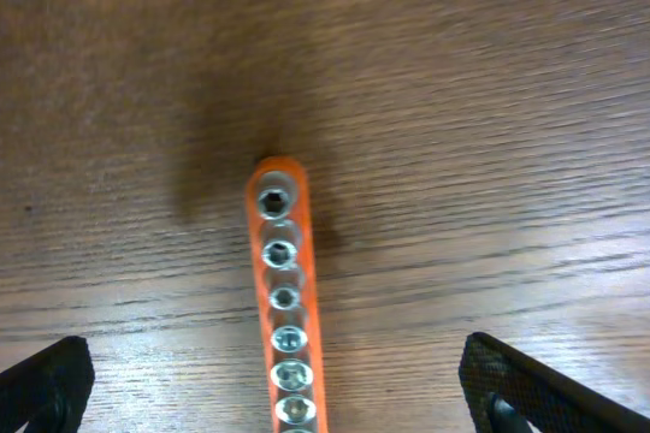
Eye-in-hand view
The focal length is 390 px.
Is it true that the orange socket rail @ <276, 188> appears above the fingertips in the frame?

yes

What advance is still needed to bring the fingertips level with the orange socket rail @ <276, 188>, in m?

0.014

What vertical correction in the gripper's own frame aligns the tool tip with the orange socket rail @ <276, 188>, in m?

up: 0.038

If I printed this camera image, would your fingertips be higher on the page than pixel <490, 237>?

no

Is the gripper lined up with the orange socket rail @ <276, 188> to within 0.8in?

no

